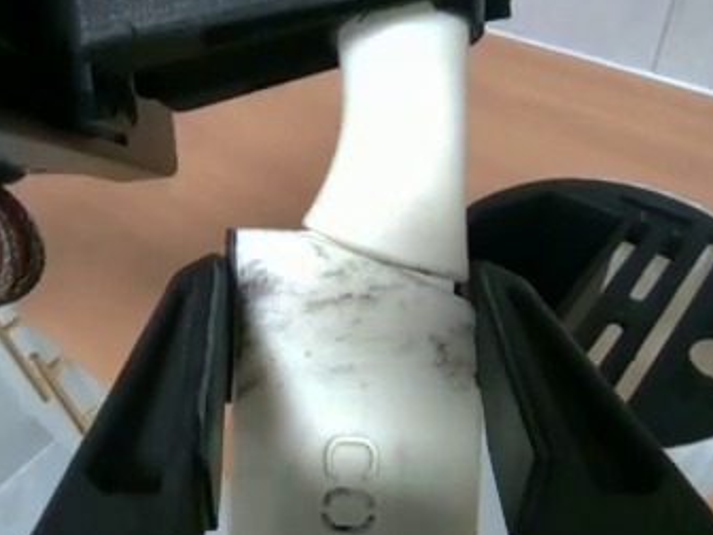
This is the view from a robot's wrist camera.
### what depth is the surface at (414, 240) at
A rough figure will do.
13 centimeters

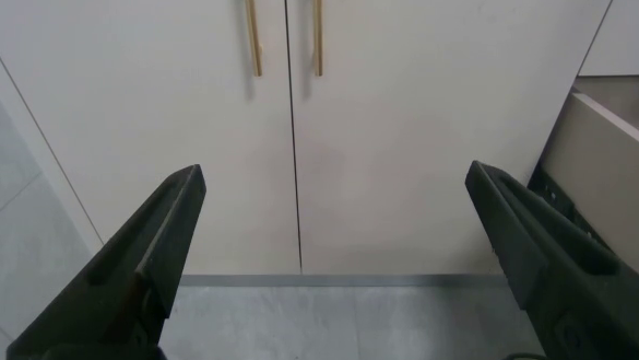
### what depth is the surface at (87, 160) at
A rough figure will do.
57 centimeters

